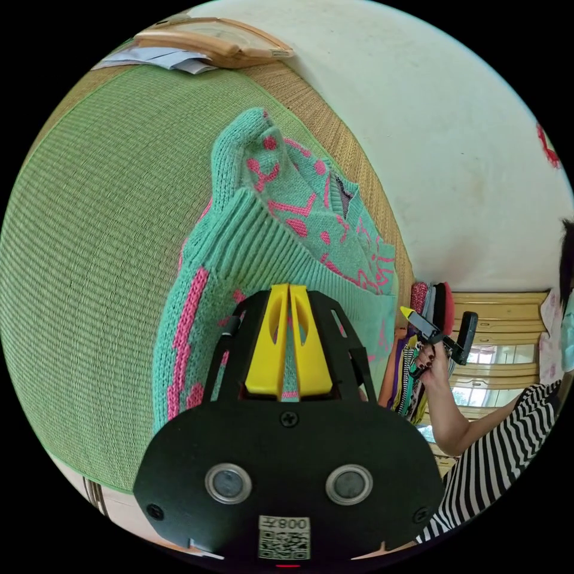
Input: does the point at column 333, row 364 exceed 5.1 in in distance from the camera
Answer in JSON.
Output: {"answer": false}
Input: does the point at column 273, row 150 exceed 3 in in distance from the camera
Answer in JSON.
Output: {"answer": true}
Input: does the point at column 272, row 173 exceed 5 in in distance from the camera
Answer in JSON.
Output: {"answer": true}
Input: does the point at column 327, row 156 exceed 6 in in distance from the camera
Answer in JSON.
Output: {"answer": true}
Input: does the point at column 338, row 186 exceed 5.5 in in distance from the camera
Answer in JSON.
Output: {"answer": true}
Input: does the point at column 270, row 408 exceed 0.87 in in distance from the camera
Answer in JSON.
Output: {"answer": true}
